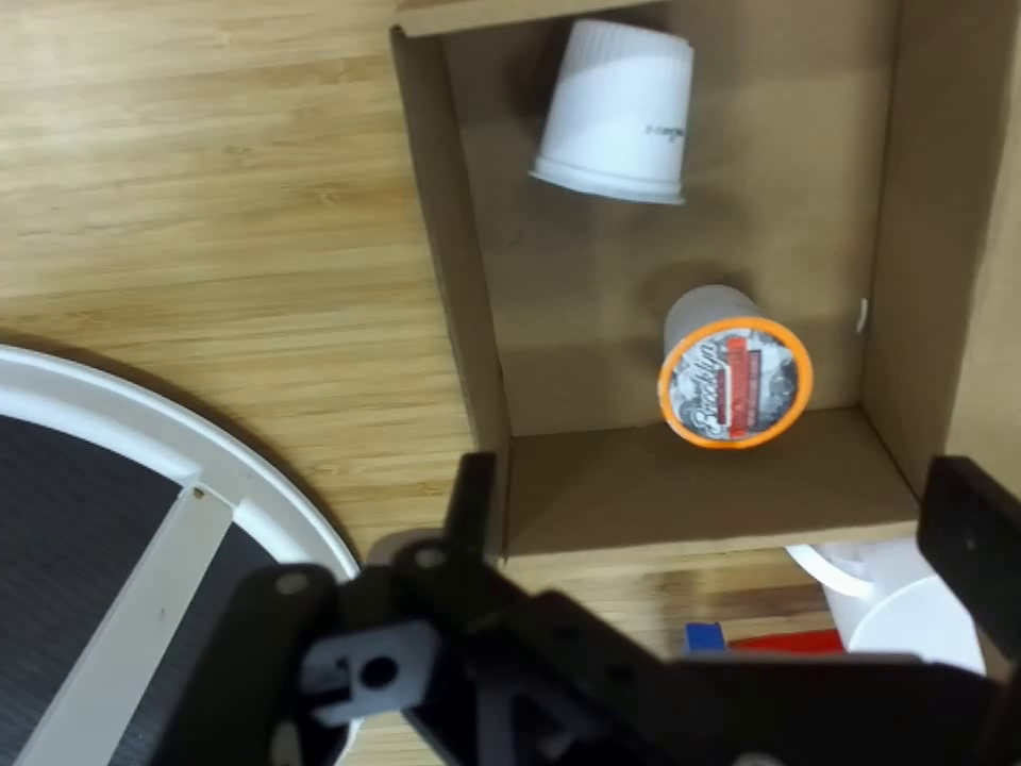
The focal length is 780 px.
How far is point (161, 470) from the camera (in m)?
0.289
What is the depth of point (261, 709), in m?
0.084
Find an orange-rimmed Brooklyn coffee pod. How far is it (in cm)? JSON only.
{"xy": [736, 384], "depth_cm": 25.7}
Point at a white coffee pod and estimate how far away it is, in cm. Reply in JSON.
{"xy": [619, 113], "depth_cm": 21.2}
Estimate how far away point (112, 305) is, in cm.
29.0
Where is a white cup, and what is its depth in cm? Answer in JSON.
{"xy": [916, 629], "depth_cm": 26.3}
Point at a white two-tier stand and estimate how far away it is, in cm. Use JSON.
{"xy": [49, 392], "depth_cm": 27.9}
